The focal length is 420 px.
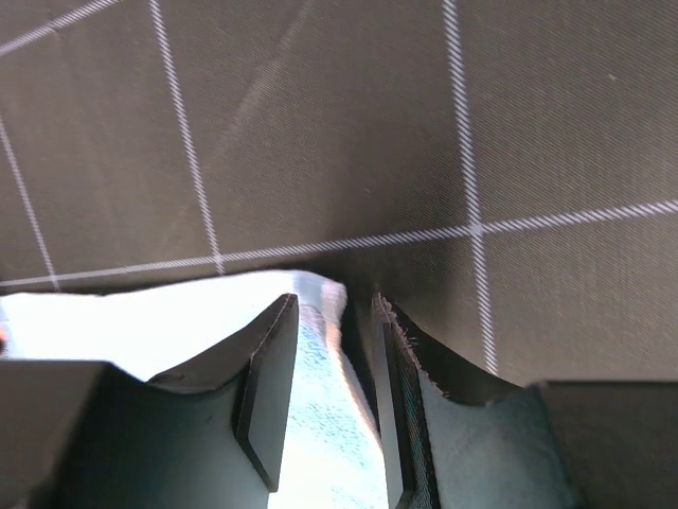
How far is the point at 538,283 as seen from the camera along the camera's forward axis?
0.434ft

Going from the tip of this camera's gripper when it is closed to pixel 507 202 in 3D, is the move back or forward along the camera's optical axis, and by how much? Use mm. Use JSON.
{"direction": "back", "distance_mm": 20}

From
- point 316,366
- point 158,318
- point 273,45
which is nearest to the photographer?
point 273,45

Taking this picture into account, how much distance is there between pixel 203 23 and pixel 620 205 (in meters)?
0.151

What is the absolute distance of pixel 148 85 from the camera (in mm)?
164

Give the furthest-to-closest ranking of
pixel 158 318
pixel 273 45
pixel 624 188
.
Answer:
1. pixel 158 318
2. pixel 273 45
3. pixel 624 188

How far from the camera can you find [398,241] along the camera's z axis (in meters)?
0.145

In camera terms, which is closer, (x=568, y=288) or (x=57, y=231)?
(x=568, y=288)

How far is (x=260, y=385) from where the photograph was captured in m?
0.080

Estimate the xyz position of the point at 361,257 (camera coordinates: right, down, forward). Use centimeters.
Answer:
(0.8, 0.1, 15.1)

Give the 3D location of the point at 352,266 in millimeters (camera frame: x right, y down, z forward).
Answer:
(4, 5, 154)

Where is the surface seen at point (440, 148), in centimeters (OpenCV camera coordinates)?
(3.2, -3.3, 13.2)

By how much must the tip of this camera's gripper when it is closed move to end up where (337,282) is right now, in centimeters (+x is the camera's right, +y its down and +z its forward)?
(0.2, -0.7, 0.5)

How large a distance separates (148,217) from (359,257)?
3.86 inches

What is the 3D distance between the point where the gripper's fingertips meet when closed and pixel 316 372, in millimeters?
33

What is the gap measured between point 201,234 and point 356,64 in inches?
3.64

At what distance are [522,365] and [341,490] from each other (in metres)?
0.102

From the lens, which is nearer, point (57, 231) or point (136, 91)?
point (136, 91)

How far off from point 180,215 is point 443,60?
0.119 meters

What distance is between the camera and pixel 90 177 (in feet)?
0.618

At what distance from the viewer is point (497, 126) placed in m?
0.124

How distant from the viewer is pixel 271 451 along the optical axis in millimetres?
96

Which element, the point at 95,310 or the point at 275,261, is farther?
the point at 95,310

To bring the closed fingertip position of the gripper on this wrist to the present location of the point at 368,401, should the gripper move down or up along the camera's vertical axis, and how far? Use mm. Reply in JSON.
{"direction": "down", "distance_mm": 41}

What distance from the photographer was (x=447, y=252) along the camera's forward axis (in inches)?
5.51

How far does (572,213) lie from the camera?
0.123m

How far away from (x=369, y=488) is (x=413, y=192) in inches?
5.12
